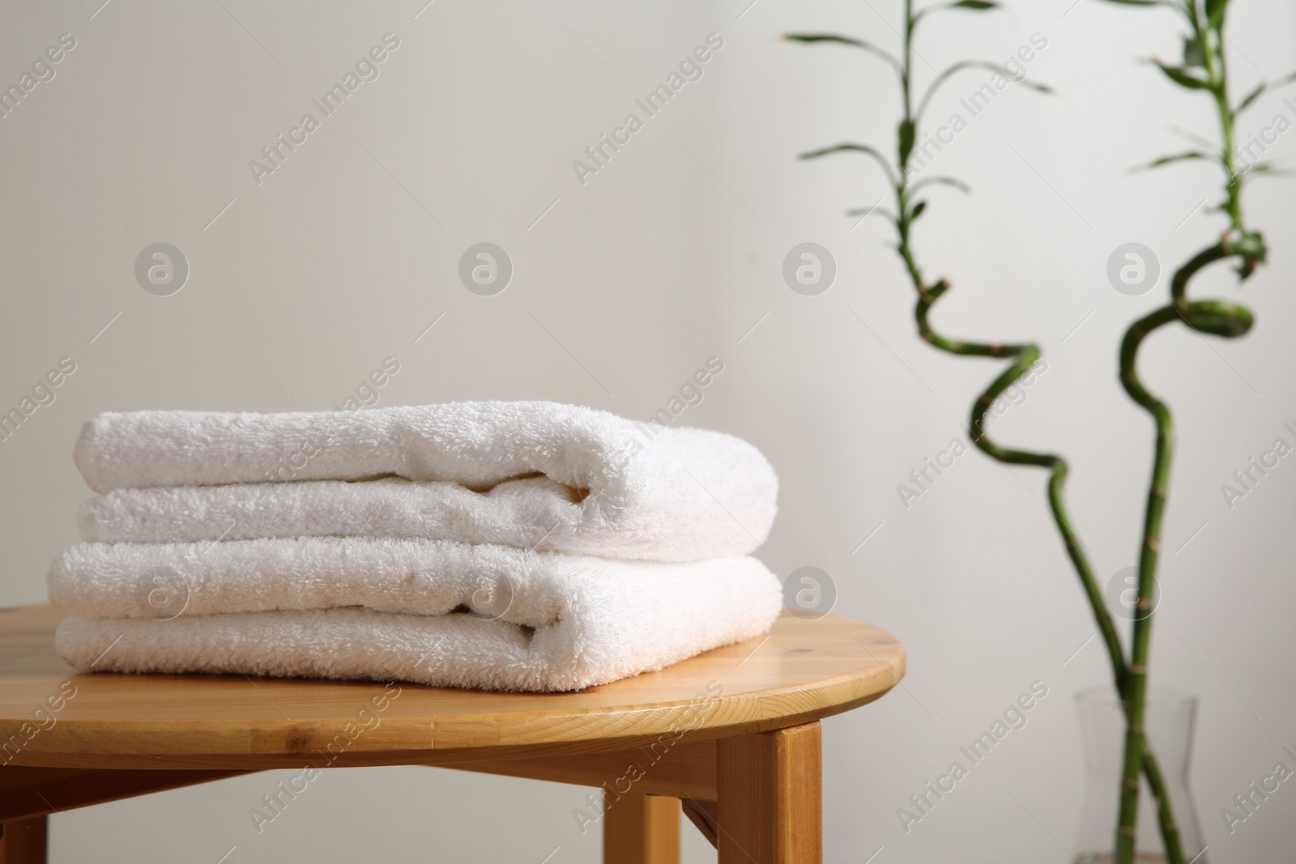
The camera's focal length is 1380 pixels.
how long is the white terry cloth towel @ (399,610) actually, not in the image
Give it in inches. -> Approx. 13.9 in
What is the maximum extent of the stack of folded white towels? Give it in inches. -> Approx. 13.9 in
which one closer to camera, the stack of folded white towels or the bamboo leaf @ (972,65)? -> The stack of folded white towels
